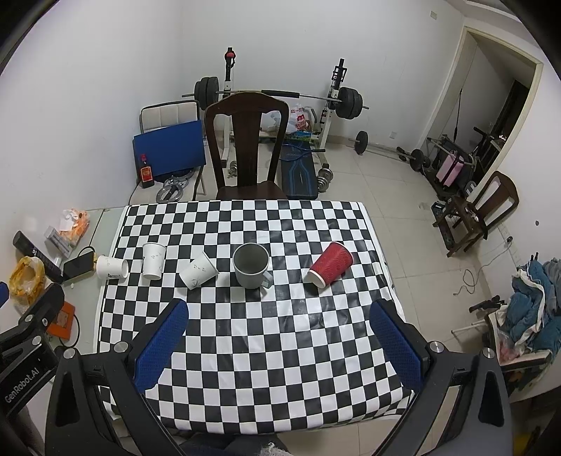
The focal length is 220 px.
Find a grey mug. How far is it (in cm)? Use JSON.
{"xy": [250, 265], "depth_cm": 51.9}
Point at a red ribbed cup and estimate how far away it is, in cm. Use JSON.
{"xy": [330, 263], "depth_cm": 51.1}
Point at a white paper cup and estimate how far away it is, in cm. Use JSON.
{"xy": [112, 267], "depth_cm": 44.8}
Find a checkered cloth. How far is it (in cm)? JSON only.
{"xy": [267, 351], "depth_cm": 43.9}
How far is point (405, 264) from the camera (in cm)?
143.1
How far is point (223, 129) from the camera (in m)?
2.05
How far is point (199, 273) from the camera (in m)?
0.48
